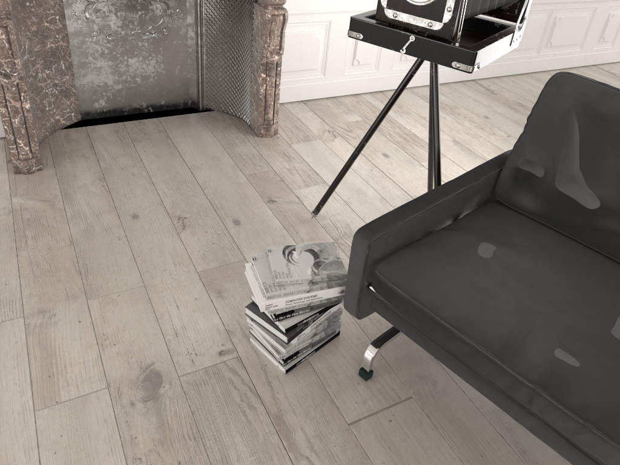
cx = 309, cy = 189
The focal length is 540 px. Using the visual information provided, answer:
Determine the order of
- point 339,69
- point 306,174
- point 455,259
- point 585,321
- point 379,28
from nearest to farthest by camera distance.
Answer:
point 585,321, point 455,259, point 379,28, point 306,174, point 339,69

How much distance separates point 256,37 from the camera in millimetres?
3067

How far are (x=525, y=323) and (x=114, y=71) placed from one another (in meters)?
2.76

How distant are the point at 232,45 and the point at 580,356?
8.61ft

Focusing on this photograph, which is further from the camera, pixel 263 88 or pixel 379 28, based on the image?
pixel 263 88

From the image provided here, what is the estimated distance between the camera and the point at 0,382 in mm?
1717

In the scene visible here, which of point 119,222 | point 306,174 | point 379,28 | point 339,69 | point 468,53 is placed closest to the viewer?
point 468,53

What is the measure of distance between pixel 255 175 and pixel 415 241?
1353 mm

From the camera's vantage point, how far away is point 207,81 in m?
3.48

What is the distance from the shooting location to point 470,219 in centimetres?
188

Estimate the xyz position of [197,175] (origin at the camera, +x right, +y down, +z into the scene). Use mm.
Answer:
(-608, -78, 2883)

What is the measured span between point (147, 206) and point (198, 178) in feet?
1.17

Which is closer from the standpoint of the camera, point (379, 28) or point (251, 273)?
point (251, 273)

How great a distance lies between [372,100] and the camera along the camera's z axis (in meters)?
3.99

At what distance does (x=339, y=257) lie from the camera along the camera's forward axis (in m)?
1.84

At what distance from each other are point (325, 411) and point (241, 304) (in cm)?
55

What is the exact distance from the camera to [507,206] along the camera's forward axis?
6.56 ft

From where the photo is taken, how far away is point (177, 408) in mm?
1697

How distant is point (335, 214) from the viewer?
8.83 feet

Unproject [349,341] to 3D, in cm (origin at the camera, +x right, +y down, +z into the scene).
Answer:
(15, 57, 199)

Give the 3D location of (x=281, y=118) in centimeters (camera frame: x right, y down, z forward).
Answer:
(-19, -47, 357)

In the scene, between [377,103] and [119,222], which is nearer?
[119,222]

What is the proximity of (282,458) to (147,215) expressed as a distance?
4.44 ft
